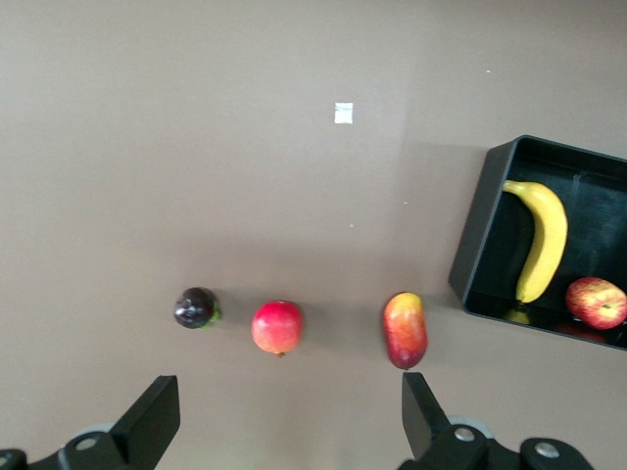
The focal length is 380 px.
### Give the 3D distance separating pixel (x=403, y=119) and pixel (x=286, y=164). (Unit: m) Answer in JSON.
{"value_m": 0.185}

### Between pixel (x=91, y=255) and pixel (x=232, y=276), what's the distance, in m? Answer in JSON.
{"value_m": 0.232}

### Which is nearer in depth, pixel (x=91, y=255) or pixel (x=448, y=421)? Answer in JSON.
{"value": "pixel (x=448, y=421)"}

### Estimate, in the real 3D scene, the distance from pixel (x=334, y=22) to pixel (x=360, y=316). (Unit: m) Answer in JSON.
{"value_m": 0.445}

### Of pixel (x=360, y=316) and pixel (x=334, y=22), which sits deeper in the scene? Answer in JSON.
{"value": "pixel (x=360, y=316)"}

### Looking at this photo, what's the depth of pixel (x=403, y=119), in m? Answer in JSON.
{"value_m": 0.558}

